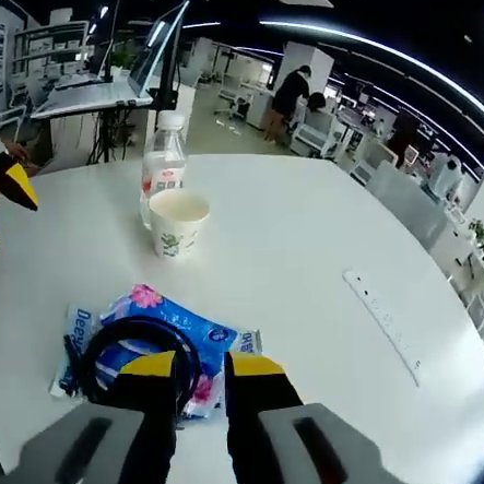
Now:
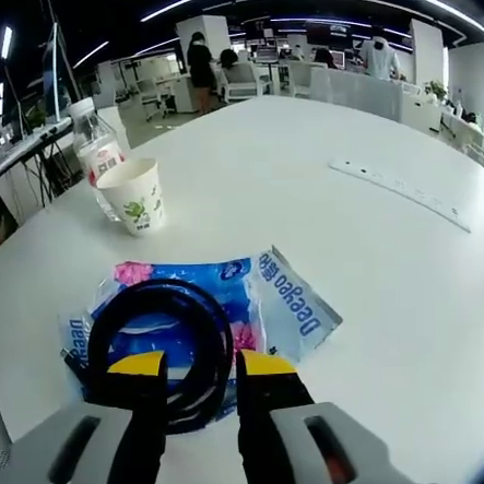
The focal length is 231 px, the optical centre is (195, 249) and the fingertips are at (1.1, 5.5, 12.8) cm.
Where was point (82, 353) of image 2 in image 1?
[78, 340]
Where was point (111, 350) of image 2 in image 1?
[103, 354]
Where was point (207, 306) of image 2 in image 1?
[189, 356]
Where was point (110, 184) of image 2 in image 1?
[162, 213]
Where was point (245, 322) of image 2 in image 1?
[209, 379]
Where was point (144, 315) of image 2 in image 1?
[141, 339]
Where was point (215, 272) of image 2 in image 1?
[207, 329]
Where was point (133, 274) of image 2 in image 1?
[145, 297]
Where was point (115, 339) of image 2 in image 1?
[111, 347]
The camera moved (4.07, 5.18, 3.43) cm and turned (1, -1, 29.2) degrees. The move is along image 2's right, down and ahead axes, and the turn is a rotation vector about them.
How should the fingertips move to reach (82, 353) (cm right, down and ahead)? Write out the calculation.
Match in image 1: (78, 340)
Lens distortion: too large to triangulate
Depth ~ 15.5 cm
Right of the camera ~ -9.0 cm
Down from the camera ~ 8.3 cm
Offset = (right, down, depth) - fingertips = (-9.0, 8.3, 15.5) - (1.1, 5.5, 12.8) = (-10.1, 2.8, 2.7) cm
Would closing now pinch that exact spot? no
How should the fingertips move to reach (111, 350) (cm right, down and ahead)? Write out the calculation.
Match in image 1: (103, 354)
Lens distortion: too large to triangulate
Depth ~ 15.2 cm
Right of the camera ~ -6.2 cm
Down from the camera ~ 7.5 cm
Offset = (right, down, depth) - fingertips = (-6.2, 7.5, 15.2) - (1.1, 5.5, 12.8) = (-7.3, 2.0, 2.4) cm
Would closing now pinch that exact spot? no
